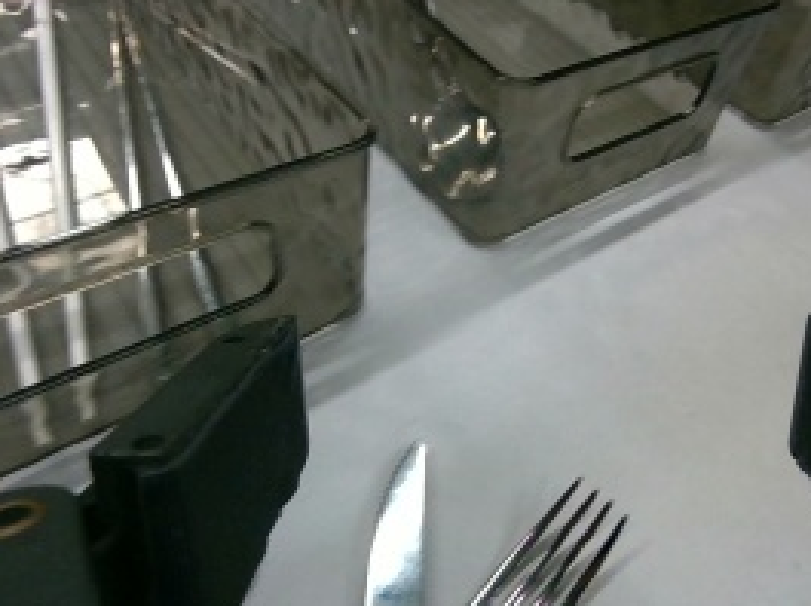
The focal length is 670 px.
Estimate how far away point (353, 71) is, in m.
0.286
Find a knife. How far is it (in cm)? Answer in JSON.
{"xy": [393, 592], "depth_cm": 18.0}
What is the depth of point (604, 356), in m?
0.243
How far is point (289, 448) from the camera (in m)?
0.090
